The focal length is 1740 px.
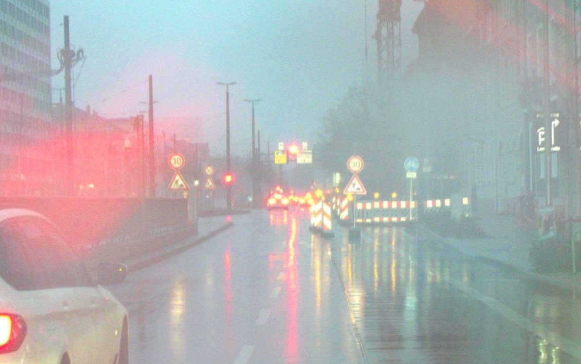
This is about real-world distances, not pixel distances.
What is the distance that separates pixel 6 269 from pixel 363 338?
57039 mm

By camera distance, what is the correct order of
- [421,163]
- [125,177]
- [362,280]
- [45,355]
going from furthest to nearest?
[362,280] → [421,163] → [125,177] → [45,355]

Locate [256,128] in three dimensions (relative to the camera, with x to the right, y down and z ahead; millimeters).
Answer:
(-1239, -1932, 64065)

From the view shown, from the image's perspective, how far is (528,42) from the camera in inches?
3088

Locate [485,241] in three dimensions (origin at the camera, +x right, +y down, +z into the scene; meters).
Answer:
(7.15, 2.17, 63.88)

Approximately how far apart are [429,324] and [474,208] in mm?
6753

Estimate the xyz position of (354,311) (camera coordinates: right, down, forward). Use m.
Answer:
(2.36, 4.74, 64.21)

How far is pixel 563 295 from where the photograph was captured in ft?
119

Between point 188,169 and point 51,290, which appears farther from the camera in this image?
point 188,169

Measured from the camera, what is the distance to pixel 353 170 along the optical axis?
64165 millimetres

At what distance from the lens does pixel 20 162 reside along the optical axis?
7334 millimetres

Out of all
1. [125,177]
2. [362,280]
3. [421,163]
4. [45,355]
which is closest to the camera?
[45,355]

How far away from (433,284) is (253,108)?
1378 cm

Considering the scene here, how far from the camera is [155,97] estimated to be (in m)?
63.6

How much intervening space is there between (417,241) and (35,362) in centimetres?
7014

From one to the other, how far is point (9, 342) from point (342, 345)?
57280mm

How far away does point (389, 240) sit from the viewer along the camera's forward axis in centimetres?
7791

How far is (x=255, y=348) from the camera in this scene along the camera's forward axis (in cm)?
6473

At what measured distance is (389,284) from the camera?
77.9m

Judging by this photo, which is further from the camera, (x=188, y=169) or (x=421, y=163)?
(x=421, y=163)

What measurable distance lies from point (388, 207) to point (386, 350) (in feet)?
48.9

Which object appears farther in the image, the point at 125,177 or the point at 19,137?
the point at 125,177

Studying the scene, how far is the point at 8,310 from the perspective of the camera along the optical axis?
294 inches
